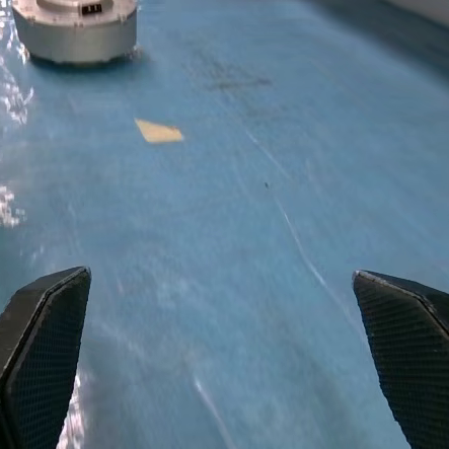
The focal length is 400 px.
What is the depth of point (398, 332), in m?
0.083
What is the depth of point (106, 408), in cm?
13.6
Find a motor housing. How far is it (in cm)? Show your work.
Location: (77, 29)
Endpoints: (17, 30), (136, 30)
Apparent size = 136 - 17 = 119 px
Actual size: about 8.8 cm
Depth = focal length * actual size / apparent size = 400 * 8.8 / 119 = 29.6 cm
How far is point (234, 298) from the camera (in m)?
0.172
